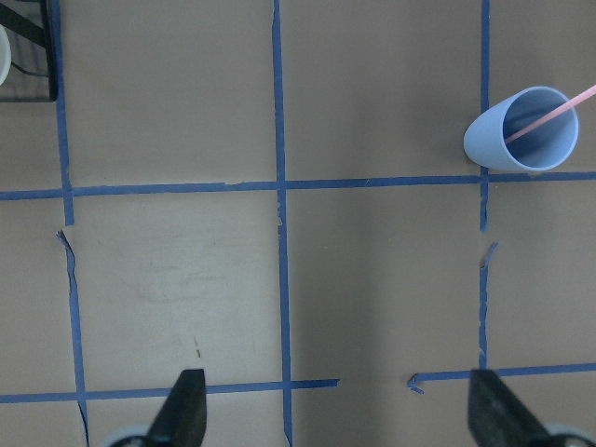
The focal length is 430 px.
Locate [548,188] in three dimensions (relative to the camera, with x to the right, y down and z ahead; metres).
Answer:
(0.298, -0.044, 0.517)

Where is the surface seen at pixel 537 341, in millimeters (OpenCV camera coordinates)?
(293, 143, 532)

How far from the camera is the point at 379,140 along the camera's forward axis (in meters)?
0.501

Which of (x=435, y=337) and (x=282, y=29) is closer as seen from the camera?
(x=282, y=29)

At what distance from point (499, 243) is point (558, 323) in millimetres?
127

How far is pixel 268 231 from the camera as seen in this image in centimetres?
50.2

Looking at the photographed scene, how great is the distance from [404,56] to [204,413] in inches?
18.08

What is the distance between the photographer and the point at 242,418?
518 mm

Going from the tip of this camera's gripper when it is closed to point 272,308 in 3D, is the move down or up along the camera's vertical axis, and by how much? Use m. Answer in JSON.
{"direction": "down", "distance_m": 0.041}

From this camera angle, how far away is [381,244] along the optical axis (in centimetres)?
51.1

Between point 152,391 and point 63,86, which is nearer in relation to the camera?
point 63,86

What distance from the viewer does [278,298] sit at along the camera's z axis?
0.509 meters

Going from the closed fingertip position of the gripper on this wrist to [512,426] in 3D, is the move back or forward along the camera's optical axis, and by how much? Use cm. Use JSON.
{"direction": "back", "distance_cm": 4.5}

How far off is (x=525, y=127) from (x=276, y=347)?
37.3 cm

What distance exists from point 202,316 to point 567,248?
17.59 inches

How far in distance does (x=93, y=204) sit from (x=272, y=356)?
0.886 ft

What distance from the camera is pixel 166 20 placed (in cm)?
47.6

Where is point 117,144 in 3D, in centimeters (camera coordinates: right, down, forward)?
(-20.5, -9.0, 48.4)

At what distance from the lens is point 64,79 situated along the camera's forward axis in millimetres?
475

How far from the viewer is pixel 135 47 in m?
0.476

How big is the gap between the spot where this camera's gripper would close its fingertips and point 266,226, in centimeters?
34.9

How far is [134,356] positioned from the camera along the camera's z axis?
0.505 m

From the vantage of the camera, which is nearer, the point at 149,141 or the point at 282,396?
the point at 149,141

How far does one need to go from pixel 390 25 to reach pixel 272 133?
0.597 ft

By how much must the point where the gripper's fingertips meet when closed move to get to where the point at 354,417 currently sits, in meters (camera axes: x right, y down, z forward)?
(0.053, 0.177, 0.366)
